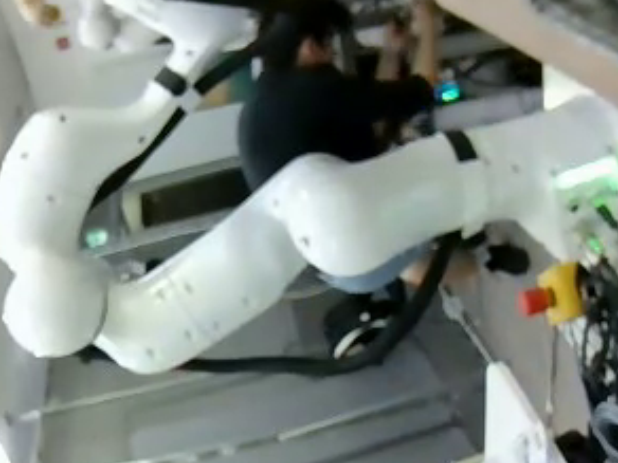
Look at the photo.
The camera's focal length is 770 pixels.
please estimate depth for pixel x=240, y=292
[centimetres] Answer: around 86.2 cm
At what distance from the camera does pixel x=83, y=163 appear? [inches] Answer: around 33.1 in
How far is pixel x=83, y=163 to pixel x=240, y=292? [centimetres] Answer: around 22.9 cm
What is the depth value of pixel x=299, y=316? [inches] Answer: around 177.9 in
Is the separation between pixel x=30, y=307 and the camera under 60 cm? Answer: no
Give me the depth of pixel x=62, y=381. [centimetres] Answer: around 430.2 cm
